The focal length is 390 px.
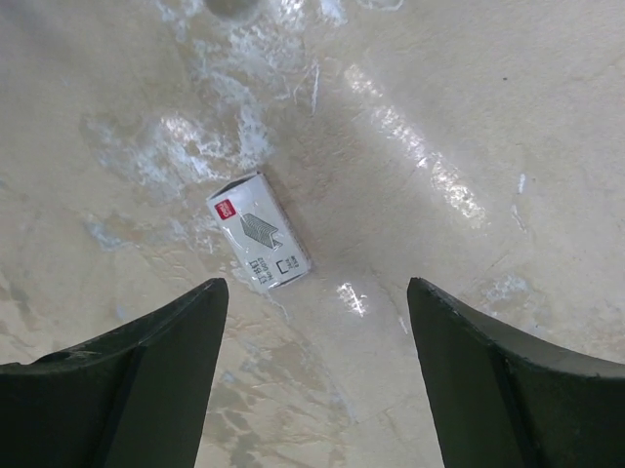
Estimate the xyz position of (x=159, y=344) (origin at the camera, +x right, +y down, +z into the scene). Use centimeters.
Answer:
(-3.7, 2.4, 8.8)

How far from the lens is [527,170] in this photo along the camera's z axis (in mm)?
193

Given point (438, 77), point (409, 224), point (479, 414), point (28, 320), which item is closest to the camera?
point (479, 414)

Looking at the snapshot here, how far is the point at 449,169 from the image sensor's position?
195 mm

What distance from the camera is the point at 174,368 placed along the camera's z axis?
9.6 centimetres

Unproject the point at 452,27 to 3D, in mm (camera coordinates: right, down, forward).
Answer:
(61, -98, 176)

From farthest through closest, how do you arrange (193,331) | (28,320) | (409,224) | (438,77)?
1. (28,320)
2. (409,224)
3. (438,77)
4. (193,331)

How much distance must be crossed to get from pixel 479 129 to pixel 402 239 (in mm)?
67

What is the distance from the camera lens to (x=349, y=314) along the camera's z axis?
22.1cm

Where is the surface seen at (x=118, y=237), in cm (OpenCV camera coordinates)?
(-11.2, -0.1, 21.3)

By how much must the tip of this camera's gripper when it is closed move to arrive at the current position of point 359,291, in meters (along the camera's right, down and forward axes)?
(0.024, 0.011, 0.067)

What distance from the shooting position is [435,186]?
19.8 cm

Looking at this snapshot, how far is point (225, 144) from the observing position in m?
0.195

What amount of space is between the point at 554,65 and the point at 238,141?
156 millimetres

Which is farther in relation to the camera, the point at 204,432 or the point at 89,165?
the point at 204,432

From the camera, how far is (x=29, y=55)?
186mm

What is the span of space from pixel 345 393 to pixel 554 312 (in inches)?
5.16

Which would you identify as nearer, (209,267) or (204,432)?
(209,267)

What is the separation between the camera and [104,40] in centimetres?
18.3

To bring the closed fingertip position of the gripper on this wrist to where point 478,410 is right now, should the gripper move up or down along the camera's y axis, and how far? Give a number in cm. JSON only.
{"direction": "down", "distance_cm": 2.0}

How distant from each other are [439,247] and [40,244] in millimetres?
224

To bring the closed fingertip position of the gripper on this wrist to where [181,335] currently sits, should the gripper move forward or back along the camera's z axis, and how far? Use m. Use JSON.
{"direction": "back", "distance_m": 0.049}

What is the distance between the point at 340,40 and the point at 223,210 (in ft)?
0.322

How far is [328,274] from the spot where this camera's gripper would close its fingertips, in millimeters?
65

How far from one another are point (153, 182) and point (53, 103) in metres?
0.062

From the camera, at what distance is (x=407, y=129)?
19.0cm

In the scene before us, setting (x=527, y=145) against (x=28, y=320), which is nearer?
(x=527, y=145)
